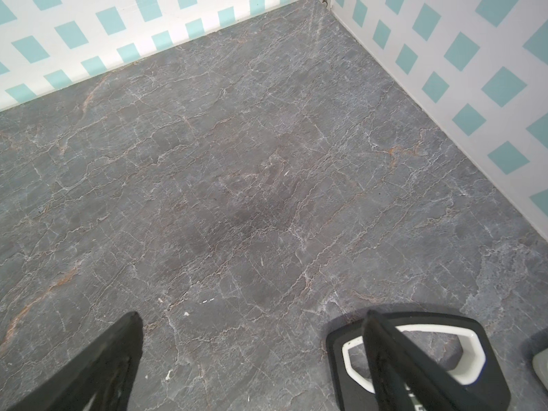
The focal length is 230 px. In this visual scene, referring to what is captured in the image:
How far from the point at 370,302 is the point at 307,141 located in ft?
0.583

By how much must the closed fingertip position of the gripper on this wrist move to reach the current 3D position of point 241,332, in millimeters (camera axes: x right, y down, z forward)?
(-21, 62, 120)

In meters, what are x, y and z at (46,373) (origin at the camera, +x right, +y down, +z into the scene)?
(-0.209, 0.145, 0.197)

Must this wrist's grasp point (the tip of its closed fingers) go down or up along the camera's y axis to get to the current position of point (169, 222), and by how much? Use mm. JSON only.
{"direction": "up", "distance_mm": 29}

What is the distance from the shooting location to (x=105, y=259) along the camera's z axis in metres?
0.233

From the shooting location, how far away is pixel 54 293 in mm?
220

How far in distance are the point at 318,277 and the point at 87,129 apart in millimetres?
347

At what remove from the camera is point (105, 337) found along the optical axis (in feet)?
0.242

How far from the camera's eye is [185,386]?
199 mm

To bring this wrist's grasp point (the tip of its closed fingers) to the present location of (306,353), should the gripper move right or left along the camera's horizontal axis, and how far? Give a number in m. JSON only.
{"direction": "right", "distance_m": 0.038}

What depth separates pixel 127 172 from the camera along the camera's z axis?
0.886ft

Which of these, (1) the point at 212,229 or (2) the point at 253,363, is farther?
(1) the point at 212,229

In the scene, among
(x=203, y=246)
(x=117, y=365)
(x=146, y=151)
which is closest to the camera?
(x=117, y=365)

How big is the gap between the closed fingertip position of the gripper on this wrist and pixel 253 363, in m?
0.139

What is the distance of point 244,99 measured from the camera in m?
0.314

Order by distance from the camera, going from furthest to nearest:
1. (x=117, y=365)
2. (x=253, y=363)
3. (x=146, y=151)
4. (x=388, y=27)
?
(x=388, y=27) > (x=146, y=151) > (x=253, y=363) > (x=117, y=365)

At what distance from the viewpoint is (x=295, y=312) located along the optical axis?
0.222 meters

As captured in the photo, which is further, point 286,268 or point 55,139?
point 55,139

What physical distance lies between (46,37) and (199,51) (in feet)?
0.718

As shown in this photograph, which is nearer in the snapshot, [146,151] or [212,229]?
[212,229]

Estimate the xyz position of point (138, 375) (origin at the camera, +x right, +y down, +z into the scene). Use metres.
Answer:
(-0.121, 0.142, 0.200)

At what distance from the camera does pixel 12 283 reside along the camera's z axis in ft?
0.726

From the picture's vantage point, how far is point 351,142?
290mm

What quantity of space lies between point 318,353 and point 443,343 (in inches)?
4.23

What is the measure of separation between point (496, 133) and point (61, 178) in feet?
1.749

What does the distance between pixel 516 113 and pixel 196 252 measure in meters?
0.372

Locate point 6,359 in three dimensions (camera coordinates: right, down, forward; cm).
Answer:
(-25.3, 13.7, 19.9)
